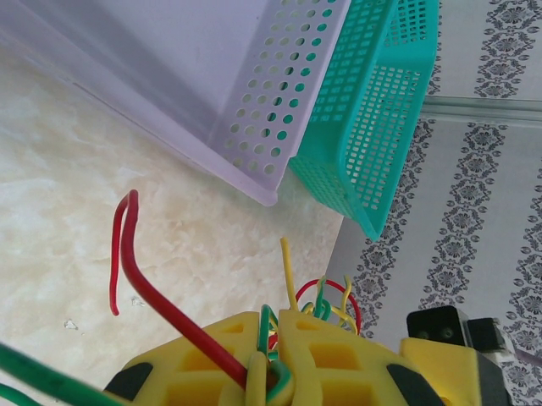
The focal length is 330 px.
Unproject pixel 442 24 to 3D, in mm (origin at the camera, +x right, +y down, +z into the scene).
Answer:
(294, -300, 546)

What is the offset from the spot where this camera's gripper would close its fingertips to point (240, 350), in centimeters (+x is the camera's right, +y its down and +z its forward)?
(-0.6, -0.4, -2.5)

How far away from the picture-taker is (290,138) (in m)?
0.259

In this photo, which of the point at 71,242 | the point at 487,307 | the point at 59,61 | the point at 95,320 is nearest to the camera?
the point at 59,61

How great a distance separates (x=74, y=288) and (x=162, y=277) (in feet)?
0.250

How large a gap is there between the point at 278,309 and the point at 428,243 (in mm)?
356

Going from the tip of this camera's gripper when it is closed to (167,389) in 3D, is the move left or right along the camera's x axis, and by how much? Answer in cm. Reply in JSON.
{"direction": "left", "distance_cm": 1.8}

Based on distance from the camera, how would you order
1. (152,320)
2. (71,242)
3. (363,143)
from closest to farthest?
(71,242) → (152,320) → (363,143)

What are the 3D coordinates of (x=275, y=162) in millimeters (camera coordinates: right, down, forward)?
(8, -33, 257)

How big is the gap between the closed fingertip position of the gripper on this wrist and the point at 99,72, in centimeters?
10.5

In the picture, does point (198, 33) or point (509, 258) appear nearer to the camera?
point (198, 33)

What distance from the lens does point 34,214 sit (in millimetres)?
188

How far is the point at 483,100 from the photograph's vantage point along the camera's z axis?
0.669 metres

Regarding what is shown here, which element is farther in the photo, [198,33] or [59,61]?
[198,33]

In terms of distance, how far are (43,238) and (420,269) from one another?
641 mm

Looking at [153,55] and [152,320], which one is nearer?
[153,55]

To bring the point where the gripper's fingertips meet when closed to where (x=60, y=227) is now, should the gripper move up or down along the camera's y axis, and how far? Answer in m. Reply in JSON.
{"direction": "up", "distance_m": 0.021}

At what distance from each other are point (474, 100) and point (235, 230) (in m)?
0.612

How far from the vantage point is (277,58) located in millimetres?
288

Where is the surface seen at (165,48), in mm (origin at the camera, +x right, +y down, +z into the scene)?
(-70, -111, 233)

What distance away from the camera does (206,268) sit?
0.331 m

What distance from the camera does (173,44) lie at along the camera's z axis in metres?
0.238

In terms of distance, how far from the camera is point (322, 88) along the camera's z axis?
1.081 ft

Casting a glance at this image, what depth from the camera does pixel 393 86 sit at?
55.2cm

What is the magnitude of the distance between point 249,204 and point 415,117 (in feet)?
1.083

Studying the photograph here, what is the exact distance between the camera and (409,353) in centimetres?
16.7

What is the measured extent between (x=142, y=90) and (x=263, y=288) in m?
0.300
